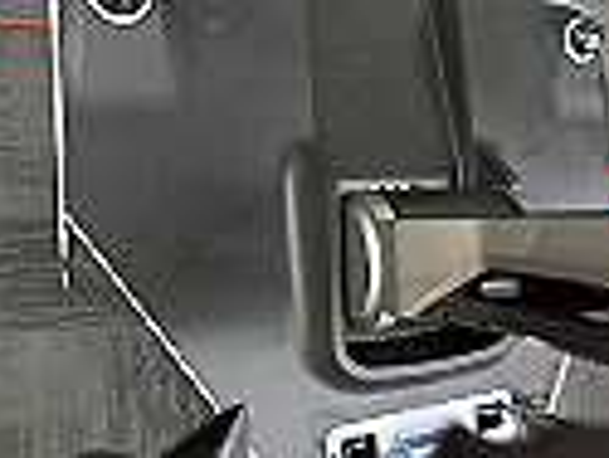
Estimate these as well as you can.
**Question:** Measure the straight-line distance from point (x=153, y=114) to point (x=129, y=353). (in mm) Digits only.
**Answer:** 421

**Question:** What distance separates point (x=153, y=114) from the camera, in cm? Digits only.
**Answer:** 38.7

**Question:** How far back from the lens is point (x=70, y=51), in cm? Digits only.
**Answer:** 36.8

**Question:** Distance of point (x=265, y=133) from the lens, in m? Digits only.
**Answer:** 0.418

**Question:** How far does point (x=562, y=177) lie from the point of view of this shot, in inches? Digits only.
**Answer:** 21.2

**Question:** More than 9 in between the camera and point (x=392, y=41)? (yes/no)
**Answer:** yes

